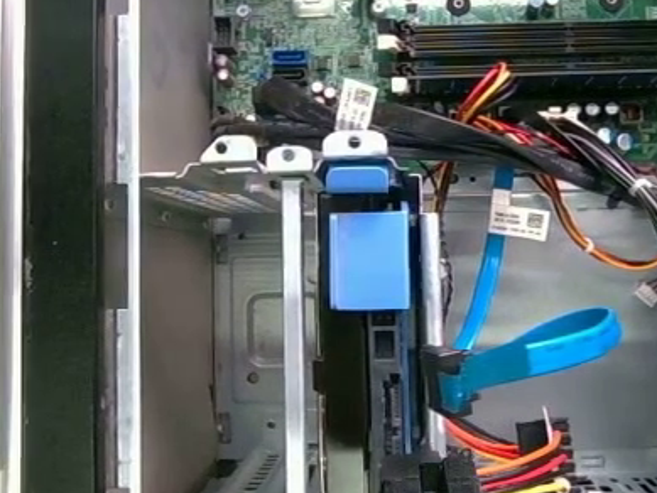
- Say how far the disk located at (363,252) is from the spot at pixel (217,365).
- 17.8 cm.
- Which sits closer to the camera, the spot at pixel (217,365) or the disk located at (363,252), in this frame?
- The disk located at (363,252).
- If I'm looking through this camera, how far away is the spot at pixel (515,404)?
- 32.7 cm.
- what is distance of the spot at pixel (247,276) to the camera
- 33.7 cm.
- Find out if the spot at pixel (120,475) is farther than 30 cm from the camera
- No.
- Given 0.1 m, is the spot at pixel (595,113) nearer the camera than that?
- No.
